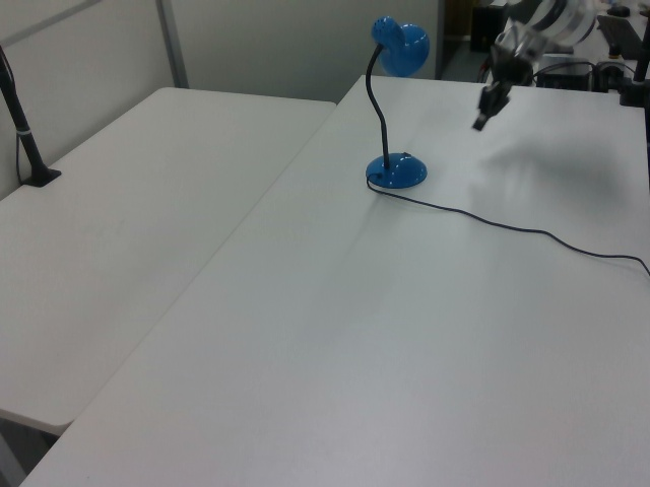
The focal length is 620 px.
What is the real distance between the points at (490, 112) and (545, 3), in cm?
27.6
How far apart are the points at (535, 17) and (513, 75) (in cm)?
16.0
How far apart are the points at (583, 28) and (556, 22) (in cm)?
5.9
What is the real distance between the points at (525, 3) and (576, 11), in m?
0.102
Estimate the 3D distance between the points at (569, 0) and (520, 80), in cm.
20.1
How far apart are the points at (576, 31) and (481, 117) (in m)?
0.265
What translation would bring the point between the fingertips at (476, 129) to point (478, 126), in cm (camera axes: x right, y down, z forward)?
0.0, -0.3, -1.8
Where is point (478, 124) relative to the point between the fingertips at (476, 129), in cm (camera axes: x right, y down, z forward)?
0.0, -0.8, -1.9
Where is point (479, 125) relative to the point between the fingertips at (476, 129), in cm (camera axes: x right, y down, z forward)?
0.2, -0.5, -2.0
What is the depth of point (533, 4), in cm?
115.6
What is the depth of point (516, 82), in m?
1.333
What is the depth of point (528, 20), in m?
1.194
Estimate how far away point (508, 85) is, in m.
1.367
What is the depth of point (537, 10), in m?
1.167
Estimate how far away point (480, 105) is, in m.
1.364
